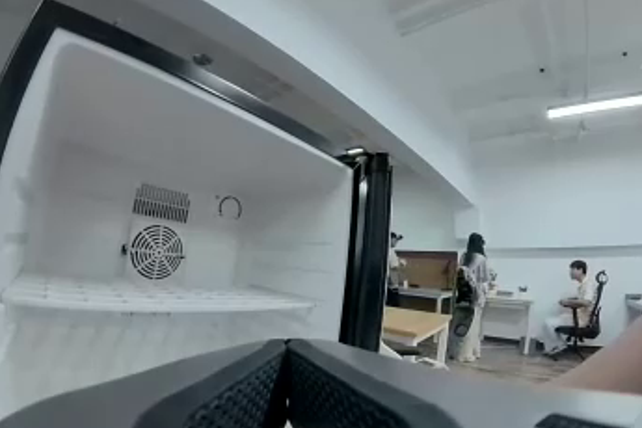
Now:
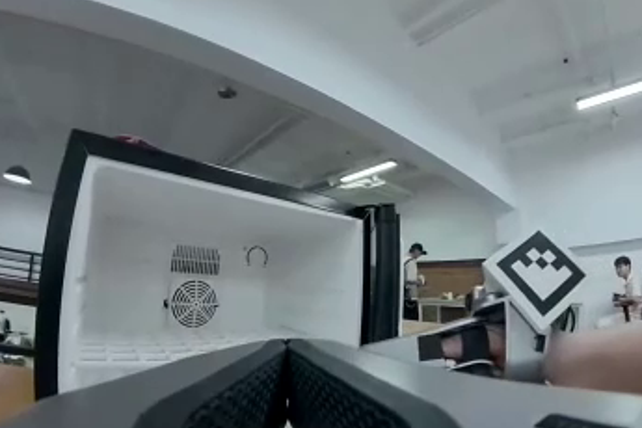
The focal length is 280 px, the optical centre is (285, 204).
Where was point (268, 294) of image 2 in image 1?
[240, 250]
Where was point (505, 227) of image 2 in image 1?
[463, 224]
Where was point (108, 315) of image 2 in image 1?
[55, 254]
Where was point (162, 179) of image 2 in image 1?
[141, 73]
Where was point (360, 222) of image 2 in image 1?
[350, 171]
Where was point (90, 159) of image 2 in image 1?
[57, 33]
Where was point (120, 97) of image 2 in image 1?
hidden
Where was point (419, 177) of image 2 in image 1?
hidden
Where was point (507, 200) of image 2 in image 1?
[468, 197]
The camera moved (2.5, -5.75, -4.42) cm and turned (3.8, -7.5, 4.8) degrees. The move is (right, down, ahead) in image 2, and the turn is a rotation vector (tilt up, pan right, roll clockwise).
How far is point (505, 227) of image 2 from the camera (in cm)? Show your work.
Match in image 1: (463, 224)
Lens distortion: too large to triangulate
Depth: about 366.2 cm
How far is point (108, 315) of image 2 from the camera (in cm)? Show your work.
Match in image 1: (55, 254)
Lens distortion: too large to triangulate
Depth: about 37.3 cm
